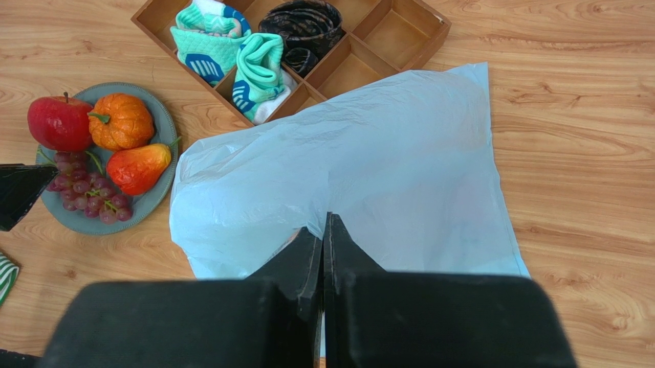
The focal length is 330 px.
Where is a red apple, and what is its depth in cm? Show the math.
Position in the image: (58, 118)
Edge pixels: (59, 150), (60, 96)
Size in pixels = √((60 - 59)² + (150 - 96)²) = 54 px
Real size ≈ 7.1 cm
Distance = focal length · real size / size in pixels = 330 · 7.1 / 54 = 43.4 cm
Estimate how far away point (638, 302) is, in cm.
37.0
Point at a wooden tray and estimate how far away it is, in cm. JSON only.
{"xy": [396, 29], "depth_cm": 45.1}
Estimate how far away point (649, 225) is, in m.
0.379
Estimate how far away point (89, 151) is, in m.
0.474
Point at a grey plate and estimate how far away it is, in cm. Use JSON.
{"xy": [73, 220], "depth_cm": 46.0}
